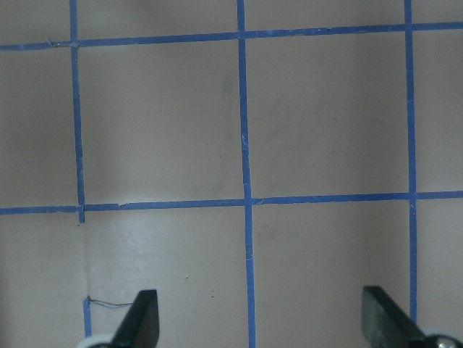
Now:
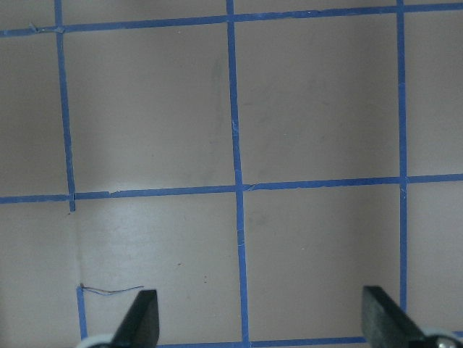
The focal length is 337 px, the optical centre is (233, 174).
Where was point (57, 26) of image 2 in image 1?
[72, 41]
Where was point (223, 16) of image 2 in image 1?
[234, 32]
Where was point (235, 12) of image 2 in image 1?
[246, 29]
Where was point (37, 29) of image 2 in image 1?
[52, 43]
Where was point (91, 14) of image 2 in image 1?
[105, 29]
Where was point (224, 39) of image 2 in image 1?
[235, 55]
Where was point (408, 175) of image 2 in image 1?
[417, 191]
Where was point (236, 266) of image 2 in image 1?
[244, 281]
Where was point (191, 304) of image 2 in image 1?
[198, 318]
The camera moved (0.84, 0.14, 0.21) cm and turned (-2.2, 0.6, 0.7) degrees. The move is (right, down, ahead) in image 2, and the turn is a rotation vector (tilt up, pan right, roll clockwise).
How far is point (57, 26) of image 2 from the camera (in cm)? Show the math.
Match in image 1: (72, 41)
Lens distortion: small
Corrected for the turn = (72, 41) rotated by (2.2, -0.6, -0.7) degrees = (63, 27)
Disparity in x = 63 - 57 = 6 px, too small to triangulate
Estimated depth ≈ 47.3 cm
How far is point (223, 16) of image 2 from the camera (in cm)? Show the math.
Match in image 1: (234, 32)
Lens distortion: small
Corrected for the turn = (234, 32) rotated by (2.2, -0.6, -0.7) degrees = (229, 17)
Disparity in x = 229 - 223 = 6 px, too small to triangulate
Estimated depth ≈ 46.9 cm
